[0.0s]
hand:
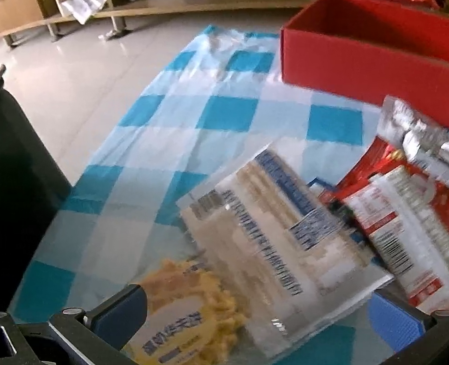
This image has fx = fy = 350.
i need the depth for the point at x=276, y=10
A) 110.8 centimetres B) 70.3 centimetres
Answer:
A
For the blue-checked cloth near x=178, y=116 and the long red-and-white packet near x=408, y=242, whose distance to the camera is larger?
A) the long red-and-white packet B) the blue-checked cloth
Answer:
B
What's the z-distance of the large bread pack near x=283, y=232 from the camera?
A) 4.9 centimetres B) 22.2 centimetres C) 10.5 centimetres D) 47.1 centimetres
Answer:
B
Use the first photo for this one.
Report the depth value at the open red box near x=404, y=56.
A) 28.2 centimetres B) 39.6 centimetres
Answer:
A
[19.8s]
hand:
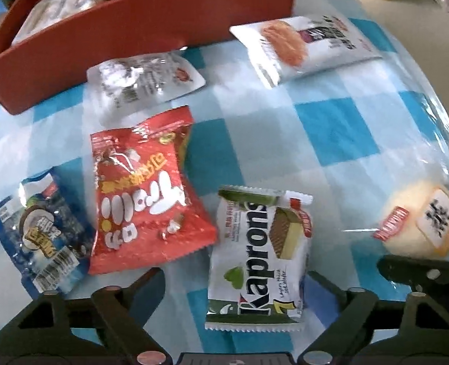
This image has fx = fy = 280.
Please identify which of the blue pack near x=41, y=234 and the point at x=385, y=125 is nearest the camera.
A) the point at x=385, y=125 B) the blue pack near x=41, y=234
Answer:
B
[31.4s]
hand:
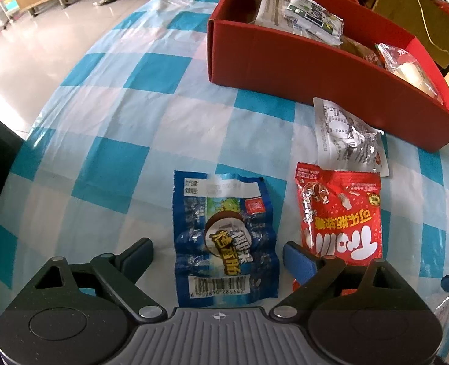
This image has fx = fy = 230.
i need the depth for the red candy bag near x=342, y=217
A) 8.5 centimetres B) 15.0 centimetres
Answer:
B
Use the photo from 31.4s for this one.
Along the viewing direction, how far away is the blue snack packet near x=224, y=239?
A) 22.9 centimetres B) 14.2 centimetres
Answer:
B
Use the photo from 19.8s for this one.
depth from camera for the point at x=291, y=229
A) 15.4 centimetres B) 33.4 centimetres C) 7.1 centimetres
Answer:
A
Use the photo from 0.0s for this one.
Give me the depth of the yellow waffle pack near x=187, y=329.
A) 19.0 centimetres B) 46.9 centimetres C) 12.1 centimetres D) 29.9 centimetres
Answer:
A
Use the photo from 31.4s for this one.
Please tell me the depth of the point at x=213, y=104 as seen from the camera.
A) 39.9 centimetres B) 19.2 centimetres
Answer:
B
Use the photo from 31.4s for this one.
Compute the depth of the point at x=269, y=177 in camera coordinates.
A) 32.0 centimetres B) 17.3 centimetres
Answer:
B
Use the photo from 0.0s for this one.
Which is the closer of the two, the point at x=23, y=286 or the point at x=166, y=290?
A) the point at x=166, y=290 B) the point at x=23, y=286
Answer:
A
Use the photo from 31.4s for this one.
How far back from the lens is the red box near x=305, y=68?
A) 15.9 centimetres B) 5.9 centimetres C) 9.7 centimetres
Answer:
A
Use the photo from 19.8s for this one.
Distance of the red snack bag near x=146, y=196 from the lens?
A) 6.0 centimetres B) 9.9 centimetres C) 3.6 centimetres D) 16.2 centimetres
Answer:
D
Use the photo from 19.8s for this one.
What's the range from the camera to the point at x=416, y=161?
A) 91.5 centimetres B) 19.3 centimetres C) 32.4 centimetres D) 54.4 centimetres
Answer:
B
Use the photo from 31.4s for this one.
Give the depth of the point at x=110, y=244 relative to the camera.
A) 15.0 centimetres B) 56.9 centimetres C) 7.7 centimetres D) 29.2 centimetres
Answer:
A
